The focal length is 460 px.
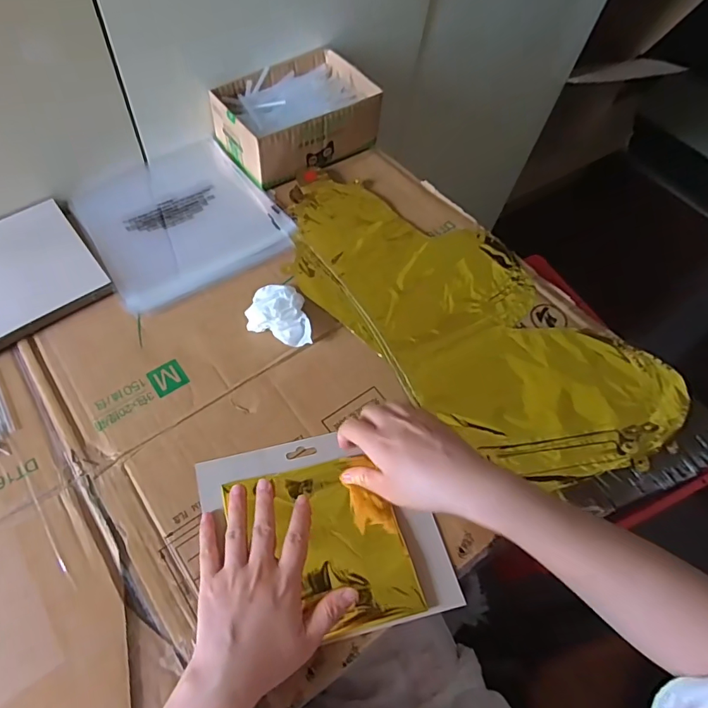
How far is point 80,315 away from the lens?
1.529 feet

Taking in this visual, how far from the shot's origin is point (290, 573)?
344 mm

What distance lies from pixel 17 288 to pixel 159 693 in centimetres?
42.9

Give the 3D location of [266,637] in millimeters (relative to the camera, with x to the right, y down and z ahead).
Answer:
(-62, 198, 305)

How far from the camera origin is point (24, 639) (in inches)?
12.32

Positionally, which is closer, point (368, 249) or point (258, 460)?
point (258, 460)

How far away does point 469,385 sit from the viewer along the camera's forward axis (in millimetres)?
490

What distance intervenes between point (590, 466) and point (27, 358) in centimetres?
56.1

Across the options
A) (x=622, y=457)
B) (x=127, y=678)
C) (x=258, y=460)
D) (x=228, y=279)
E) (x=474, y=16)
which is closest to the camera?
(x=127, y=678)

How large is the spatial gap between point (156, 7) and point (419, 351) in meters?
0.548

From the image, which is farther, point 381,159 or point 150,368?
point 381,159

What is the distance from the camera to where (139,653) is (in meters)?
0.324

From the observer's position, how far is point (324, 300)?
0.510 m

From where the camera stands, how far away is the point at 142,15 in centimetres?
58.0

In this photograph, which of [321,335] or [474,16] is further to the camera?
[474,16]

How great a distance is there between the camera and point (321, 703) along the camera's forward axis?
48.2 centimetres

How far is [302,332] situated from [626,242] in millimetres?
1732

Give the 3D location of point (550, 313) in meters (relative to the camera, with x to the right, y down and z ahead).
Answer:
(0.205, -0.040, 0.543)

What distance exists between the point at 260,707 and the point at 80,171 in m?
0.650

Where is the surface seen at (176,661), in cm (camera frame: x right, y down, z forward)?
(-13.8, 23.8, 32.7)

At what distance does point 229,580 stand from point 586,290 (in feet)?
6.356

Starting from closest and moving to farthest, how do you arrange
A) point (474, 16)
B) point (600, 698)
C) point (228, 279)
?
point (228, 279) → point (600, 698) → point (474, 16)

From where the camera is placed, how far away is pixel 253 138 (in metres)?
0.544
